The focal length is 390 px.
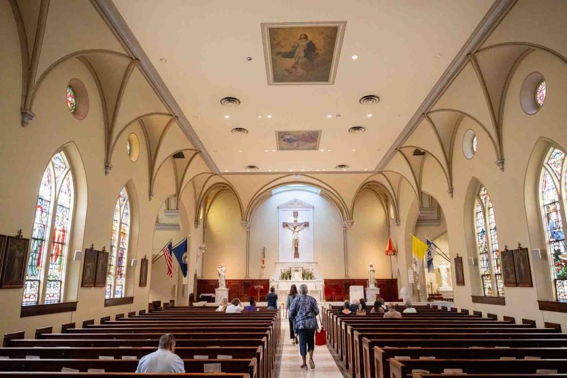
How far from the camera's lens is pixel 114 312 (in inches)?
438

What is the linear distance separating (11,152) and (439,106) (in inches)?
409

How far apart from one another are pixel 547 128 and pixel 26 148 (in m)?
10.4

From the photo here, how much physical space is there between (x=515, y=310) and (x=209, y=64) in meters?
9.66

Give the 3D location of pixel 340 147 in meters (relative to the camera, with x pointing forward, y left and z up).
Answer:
(15.17, -2.20, 1.60)

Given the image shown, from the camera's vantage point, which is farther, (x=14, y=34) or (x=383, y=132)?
(x=383, y=132)

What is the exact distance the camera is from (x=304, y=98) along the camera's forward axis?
1101 centimetres

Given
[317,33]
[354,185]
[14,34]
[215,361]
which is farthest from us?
[354,185]

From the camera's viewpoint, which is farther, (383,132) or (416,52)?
(383,132)

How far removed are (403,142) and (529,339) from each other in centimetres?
953

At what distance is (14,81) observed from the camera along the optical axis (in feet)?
22.3

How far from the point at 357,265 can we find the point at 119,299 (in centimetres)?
1481

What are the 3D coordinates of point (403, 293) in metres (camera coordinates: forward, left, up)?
(16.80, -5.15, -4.49)

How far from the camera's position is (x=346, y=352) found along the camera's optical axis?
25.7 feet

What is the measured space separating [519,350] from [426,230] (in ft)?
57.1

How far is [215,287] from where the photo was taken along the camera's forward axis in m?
22.1

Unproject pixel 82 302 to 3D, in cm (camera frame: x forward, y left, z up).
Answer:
(947, 485, -275)

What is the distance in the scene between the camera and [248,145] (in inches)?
588

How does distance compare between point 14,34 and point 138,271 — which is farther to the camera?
point 138,271

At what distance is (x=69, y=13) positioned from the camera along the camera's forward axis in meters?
6.99

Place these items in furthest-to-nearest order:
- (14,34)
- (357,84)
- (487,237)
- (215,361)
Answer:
(487,237), (357,84), (14,34), (215,361)

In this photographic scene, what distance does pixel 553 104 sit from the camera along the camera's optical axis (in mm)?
8062

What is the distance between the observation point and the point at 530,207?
366 inches
